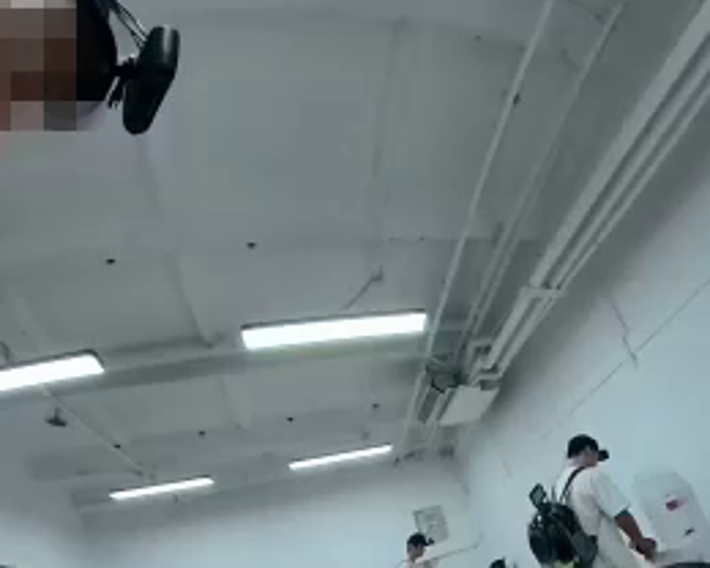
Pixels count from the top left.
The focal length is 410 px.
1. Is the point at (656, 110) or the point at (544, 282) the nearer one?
The point at (656, 110) is closest.
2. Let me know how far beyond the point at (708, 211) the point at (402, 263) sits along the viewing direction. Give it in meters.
By about 2.1 m.
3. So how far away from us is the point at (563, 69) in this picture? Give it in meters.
That's 2.9 m.
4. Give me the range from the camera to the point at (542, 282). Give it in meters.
The point at (542, 282) sits about 3.1 m away.
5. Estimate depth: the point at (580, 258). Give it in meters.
2.8 m or so.
